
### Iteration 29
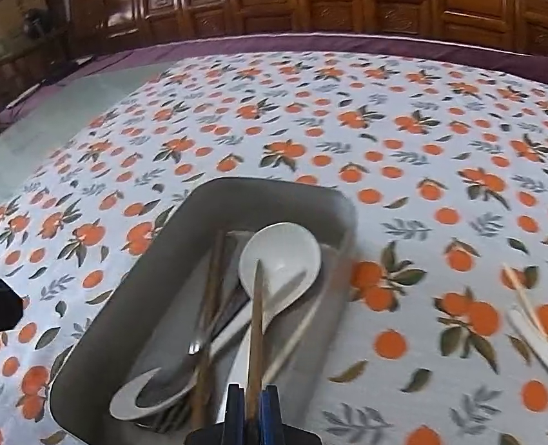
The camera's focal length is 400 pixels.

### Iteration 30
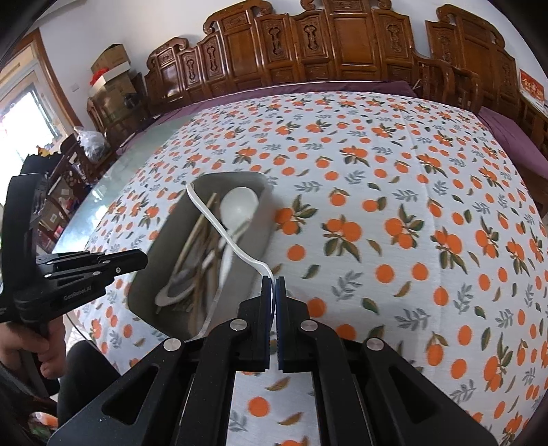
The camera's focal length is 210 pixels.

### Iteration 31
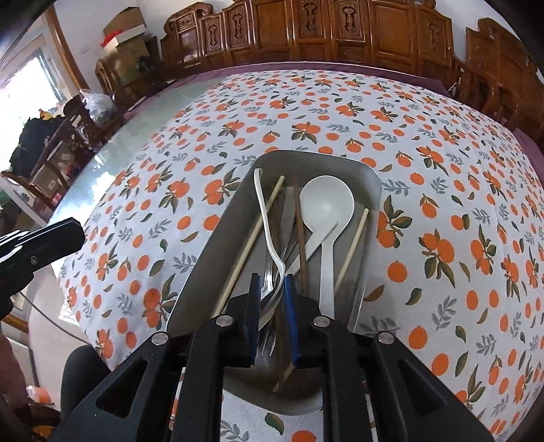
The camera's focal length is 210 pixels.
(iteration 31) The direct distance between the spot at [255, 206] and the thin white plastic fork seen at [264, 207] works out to 1.6 cm.
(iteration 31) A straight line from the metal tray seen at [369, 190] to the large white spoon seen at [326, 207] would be 4.6 cm long.
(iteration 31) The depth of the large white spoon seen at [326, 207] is 19.7 cm.
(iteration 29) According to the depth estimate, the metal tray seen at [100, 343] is 21.5 cm from the camera.
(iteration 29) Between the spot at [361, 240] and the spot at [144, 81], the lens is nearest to the spot at [361, 240].
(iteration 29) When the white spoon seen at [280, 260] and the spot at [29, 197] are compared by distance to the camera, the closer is the white spoon seen at [280, 260].
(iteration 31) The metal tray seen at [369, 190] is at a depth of 18.6 cm.
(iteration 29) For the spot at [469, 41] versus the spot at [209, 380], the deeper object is the spot at [469, 41].
